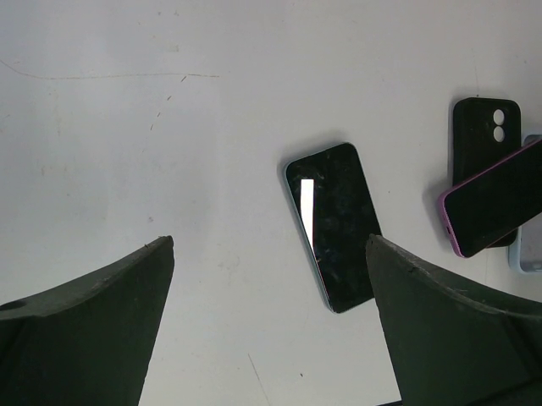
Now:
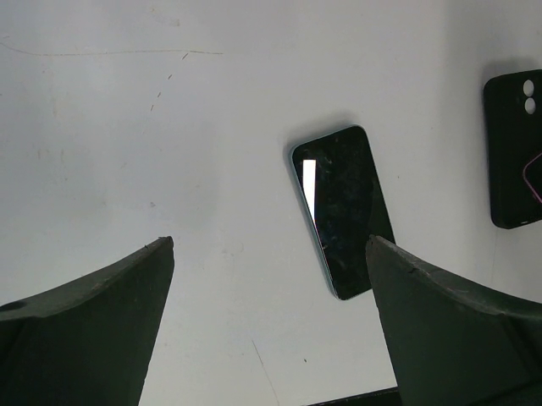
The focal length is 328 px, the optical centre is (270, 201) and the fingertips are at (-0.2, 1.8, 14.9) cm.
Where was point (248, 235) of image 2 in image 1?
[243, 249]
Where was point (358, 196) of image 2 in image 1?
[350, 210]
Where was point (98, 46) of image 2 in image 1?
[102, 70]
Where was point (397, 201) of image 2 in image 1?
[388, 215]
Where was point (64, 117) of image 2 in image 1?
[68, 136]
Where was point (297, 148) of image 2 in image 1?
[291, 164]
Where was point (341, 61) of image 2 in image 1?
[331, 82]
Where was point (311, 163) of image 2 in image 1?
[309, 183]
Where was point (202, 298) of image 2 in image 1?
[199, 311]
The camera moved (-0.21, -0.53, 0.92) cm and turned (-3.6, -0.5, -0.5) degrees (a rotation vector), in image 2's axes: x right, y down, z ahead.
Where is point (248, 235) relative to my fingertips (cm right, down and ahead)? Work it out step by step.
Match in image 1: (243, 249)
Lens distortion: small
Without the rotation = (243, 249) rotated by (3.6, 0.5, 0.5) degrees = (246, 228)
Parallax in y = 228 - 235 = -7 px, too small to triangulate
Depth ≈ 27.2 cm
Right of the camera = (x - centre x) · depth / focal length = (248 - 270) · 27.2 / 328 = -1.8 cm
Down from the camera = (y - centre y) · depth / focal length = (235 - 201) · 27.2 / 328 = 2.8 cm
From the fingertips = (right, down, depth) - fingertips = (-1.8, 2.8, 27.2) - (-0.2, 1.8, 14.9) = (-1.6, 1.0, 12.3) cm
Between the fingers? no
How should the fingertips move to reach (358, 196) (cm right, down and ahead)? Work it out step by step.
Match in image 1: (350, 210)
Lens distortion: small
Without the rotation = (350, 210) rotated by (3.6, 0.5, 0.5) degrees = (353, 190)
Parallax in y = 190 - 196 = -6 px, too small to triangulate
Depth ≈ 28.5 cm
Right of the camera ≈ 7.8 cm
Down from the camera ≈ -0.4 cm
From the fingertips = (right, down, depth) - fingertips = (7.8, -0.4, 28.5) - (-0.2, 1.8, 14.9) = (8.0, -2.2, 13.6) cm
Between the fingers? no
